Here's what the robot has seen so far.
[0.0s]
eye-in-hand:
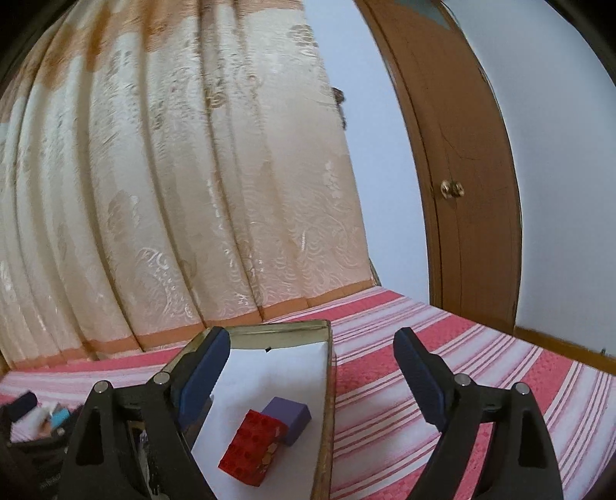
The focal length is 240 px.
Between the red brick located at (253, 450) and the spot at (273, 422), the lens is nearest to the red brick located at (253, 450).
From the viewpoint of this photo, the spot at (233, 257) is 401 millimeters away.
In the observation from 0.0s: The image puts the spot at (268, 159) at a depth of 380 millimeters.
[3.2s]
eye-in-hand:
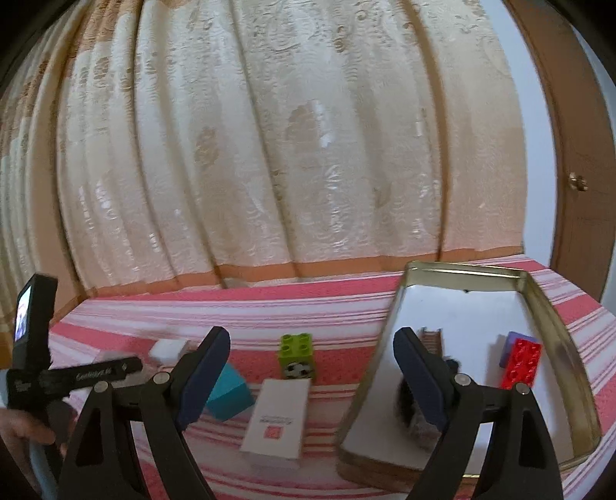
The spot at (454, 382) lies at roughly 65 millimeters from the camera.
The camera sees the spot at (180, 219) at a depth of 369 millimeters.
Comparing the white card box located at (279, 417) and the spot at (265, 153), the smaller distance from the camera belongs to the white card box located at (279, 417).
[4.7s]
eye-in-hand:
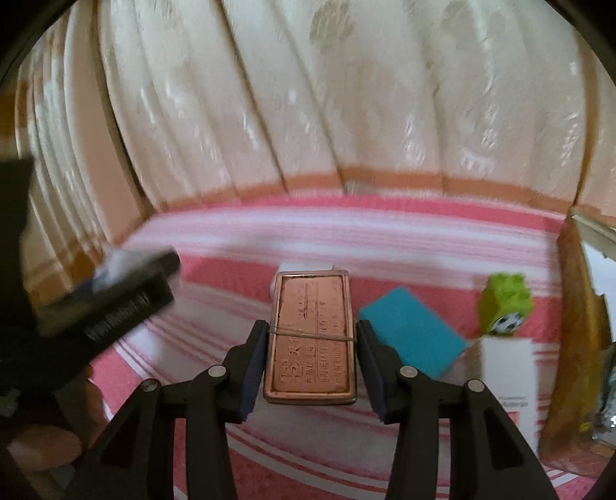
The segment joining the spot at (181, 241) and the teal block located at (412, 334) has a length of 357 millimeters.
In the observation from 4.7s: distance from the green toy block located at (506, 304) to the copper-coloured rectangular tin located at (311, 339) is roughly 127 millimeters
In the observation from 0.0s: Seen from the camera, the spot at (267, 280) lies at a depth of 427 millimeters.
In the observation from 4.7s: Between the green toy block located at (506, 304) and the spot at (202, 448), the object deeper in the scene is the green toy block located at (506, 304).
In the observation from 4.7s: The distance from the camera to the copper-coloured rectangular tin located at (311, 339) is 108 millimeters.
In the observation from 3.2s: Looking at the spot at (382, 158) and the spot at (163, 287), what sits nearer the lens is the spot at (382, 158).
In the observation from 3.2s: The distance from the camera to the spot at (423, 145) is 316 millimeters.
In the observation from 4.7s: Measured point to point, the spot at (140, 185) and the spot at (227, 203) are 292 millimeters apart.
